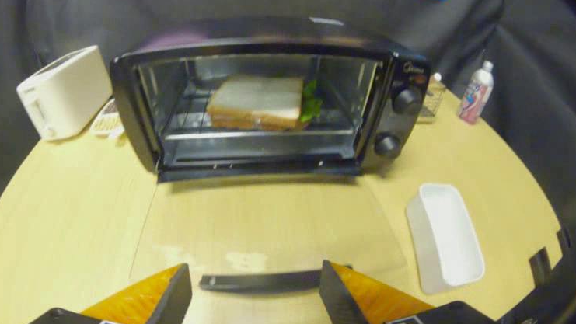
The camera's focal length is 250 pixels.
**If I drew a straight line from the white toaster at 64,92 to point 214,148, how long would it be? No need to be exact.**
35 cm

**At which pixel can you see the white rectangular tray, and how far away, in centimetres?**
445,239, 24 cm

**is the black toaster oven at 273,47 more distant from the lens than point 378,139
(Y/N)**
N

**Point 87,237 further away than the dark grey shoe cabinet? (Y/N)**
Dark grey shoe cabinet not found

